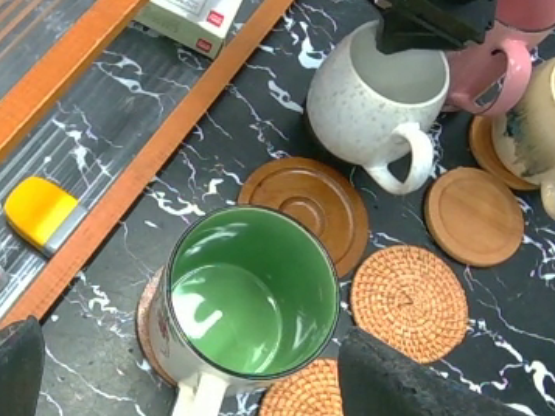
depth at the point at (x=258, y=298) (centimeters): 44.1
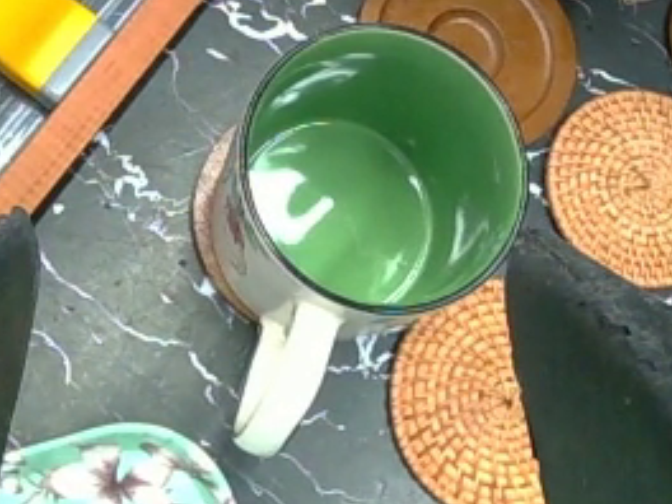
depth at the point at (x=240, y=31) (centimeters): 46.4
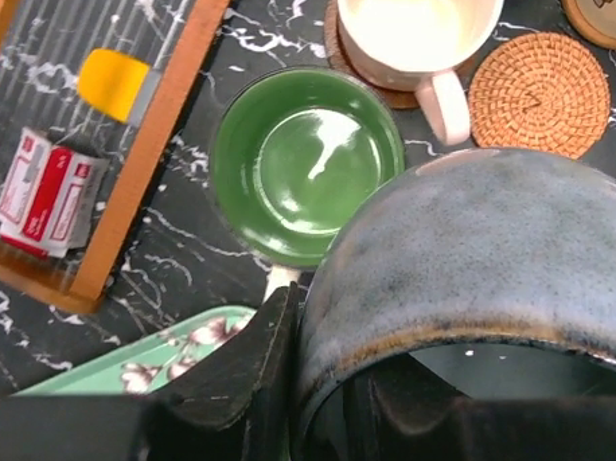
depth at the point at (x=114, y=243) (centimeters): 37.5
